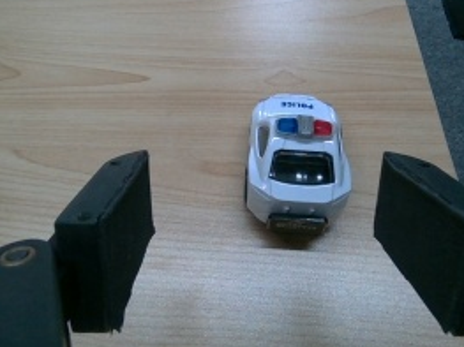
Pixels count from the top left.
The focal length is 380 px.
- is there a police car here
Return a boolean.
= true
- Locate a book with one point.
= book not visible
